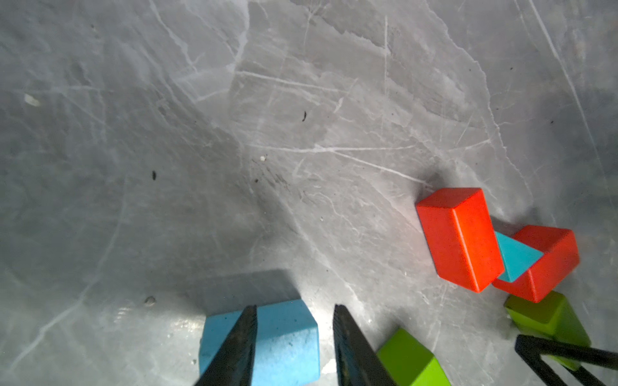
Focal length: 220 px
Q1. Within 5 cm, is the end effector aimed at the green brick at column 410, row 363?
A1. no

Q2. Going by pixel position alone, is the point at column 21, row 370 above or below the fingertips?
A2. below

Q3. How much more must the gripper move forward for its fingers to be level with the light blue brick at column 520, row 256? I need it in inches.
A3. around 2.2 in

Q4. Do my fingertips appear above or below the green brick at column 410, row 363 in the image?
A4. above

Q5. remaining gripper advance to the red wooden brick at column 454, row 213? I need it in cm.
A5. around 5.4 cm

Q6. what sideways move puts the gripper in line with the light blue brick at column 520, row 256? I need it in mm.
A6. right 155 mm

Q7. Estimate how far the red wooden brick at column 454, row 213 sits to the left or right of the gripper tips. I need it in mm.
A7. right 95 mm

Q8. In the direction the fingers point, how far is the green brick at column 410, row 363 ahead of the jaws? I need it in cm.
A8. around 1.3 cm

